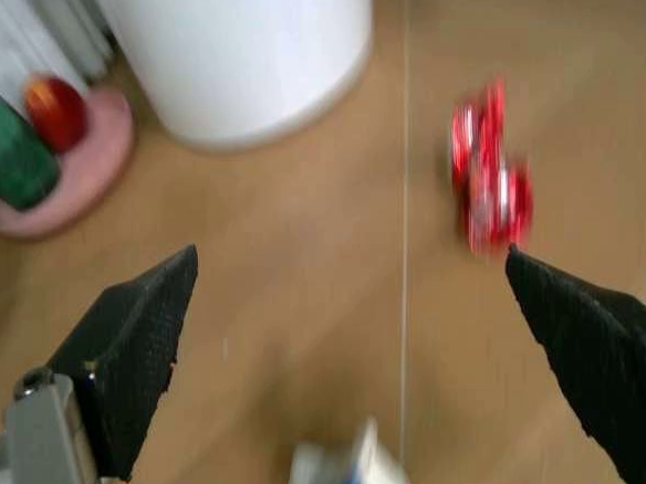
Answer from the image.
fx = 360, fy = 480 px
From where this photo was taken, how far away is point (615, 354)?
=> 8.0 centimeters.
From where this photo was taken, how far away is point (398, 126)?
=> 39.8 centimeters.
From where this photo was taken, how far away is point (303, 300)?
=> 32.2 centimeters.
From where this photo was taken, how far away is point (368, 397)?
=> 27.3 centimeters.
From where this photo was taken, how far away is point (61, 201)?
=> 44.8 centimeters.
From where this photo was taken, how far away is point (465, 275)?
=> 30.2 centimeters.
